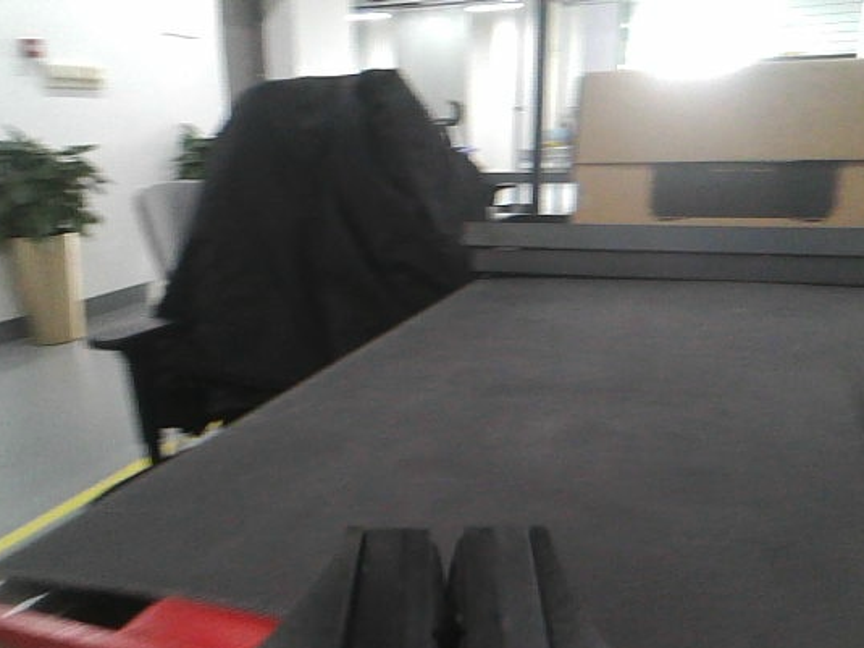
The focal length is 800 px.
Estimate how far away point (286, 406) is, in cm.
73.6
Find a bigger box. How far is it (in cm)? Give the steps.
Location: (771, 144)
Opposite edges: (761, 63), (761, 225)
Size in pixels = 225 - 63 = 162 px
True size: about 21.9 cm
Depth = focal length * true size / size in pixels = 800 * 21.9 / 162 = 108.1 cm
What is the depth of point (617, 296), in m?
1.131
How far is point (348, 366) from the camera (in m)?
0.855
